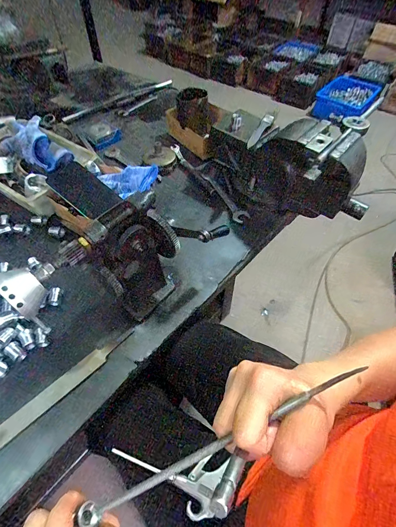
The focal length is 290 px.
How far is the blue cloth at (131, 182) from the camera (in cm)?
57.2
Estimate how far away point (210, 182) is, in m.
0.62
